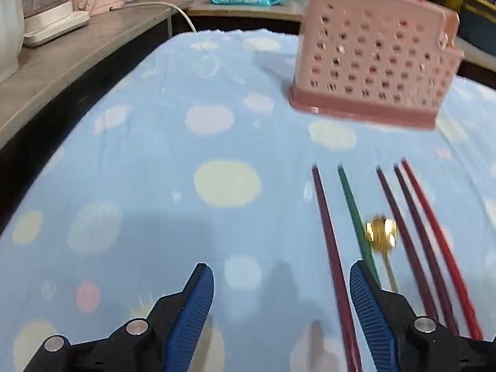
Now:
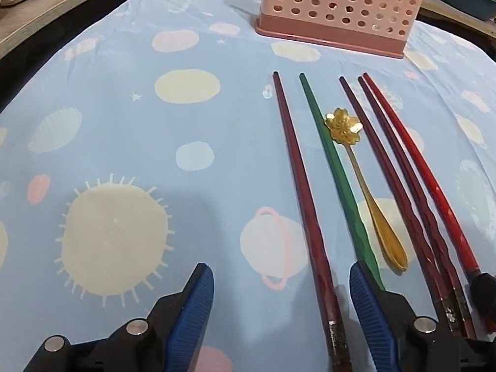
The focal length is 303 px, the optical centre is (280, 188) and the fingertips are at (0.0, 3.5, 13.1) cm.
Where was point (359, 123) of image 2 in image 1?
[395, 226]
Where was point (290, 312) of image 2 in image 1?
out of view
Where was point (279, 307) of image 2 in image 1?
out of view
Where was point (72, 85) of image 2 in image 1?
[106, 170]
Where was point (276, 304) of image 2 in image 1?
out of view
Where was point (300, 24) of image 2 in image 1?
[336, 99]
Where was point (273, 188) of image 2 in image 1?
[316, 310]
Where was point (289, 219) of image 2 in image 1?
[331, 340]
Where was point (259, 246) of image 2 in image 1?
[306, 367]
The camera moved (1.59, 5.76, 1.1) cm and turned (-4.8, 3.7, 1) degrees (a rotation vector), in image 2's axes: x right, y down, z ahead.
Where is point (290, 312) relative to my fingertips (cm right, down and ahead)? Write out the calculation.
In image 1: out of view, so can't triangulate
Depth ≈ 12.3 cm
Right of the camera ≈ 0.4 cm
Down from the camera ≈ 5.4 cm
From the fingertips = (right, down, depth) − fingertips = (0.4, 5.4, 12.3) − (0.0, 3.5, 13.1) = (0.4, 1.9, -0.8) cm
If I closed now, would that point be between the fingertips? maybe
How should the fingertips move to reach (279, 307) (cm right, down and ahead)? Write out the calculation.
In image 1: out of view, so can't triangulate
Depth ≈ 12.5 cm
Right of the camera ≈ 0.0 cm
Down from the camera ≈ 5.2 cm
From the fingertips = (right, down, depth) − fingertips = (0.0, 5.2, 12.5) − (0.0, 3.5, 13.1) = (0.0, 1.7, -0.6) cm
If I closed now, would that point be between the fingertips? maybe
